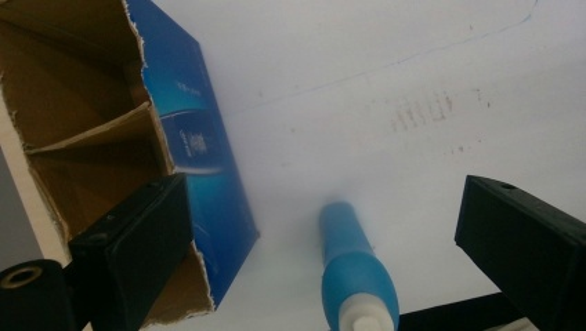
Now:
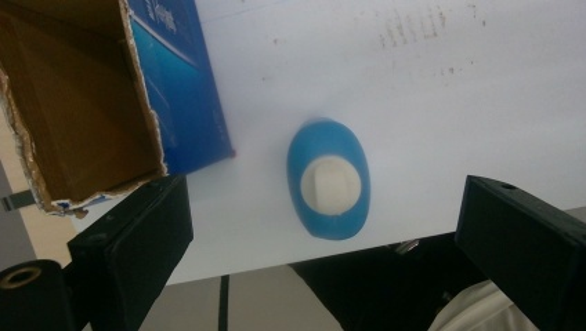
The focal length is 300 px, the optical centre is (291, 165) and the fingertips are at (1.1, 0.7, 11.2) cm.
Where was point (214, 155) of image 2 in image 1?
[245, 249]
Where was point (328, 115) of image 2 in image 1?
[345, 198]
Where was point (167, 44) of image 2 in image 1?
[203, 171]
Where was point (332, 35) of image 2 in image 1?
[346, 122]
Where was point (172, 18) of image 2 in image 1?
[202, 139]
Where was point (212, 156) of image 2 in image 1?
[243, 251]
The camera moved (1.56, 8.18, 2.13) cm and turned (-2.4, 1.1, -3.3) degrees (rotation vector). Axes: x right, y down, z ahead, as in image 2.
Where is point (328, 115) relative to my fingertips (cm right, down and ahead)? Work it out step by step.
In image 1: (345, 198)
Lens distortion: small
With the camera's turn undone = (345, 198) rotated by (2.4, -1.1, 3.3) degrees = (337, 188)
Shift in y = 188 - 115 = 73 px
Pixels from centre = 188 - 165 = 23 px
Depth = (focal length * move down - pixels from centre * move ahead) / shift = (300 * 8.18 - 23 * 2.13) / 73 = (2454 - 48.99) / 73 = 2405.01 / 73 = 32.9 cm
Right of the camera = (x - centre x) * depth / focal length = (328 - 291) * 32.9 / 300 = 4.1 cm
Down from the camera = (y - centre y) * depth / focal length = (115 - 165) * 32.9 / 300 = -5.5 cm
Offset = (right, down, depth) - fingertips = (4.1, -5.5, 32.9) - (1.1, 0.7, 11.2) = (3.0, -6.2, 21.7) cm
Between the fingers? no
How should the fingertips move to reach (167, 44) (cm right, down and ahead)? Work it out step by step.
In image 1: (203, 171)
Lens distortion: small
With the camera's turn undone = (203, 171) rotated by (2.4, -1.1, 3.3) degrees = (197, 153)
Shift in y = 153 - 44 = 109 px
Pixels from centre = 153 - 165 = -12 px
Depth = (focal length * move down - pixels from centre * move ahead) / shift = (300 * 8.18 - (-12) * 2.13) / 109 = (2454 - (-25.56)) / 109 = 2479.56 / 109 = 22.7 cm
Right of the camera = (x - centre x) * depth / focal length = (167 - 291) * 22.7 / 300 = -9.4 cm
Down from the camera = (y - centre y) * depth / focal length = (44 - 165) * 22.7 / 300 = -9.2 cm
Offset = (right, down, depth) - fingertips = (-9.4, -9.2, 22.7) - (1.1, 0.7, 11.2) = (-10.5, -9.9, 11.5) cm
Between the fingers? no
